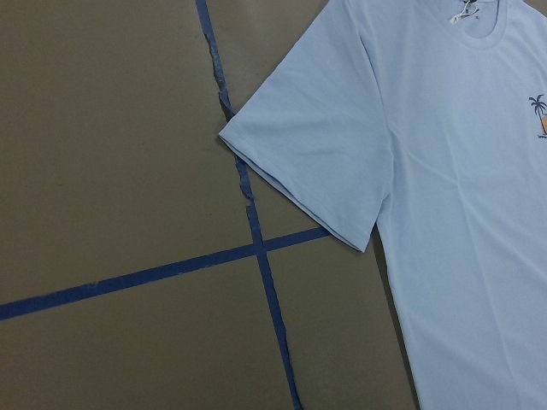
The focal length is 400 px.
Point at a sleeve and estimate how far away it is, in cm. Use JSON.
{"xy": [310, 131], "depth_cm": 39.6}
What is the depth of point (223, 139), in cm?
35.1
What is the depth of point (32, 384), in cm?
26.0
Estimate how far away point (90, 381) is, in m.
0.27
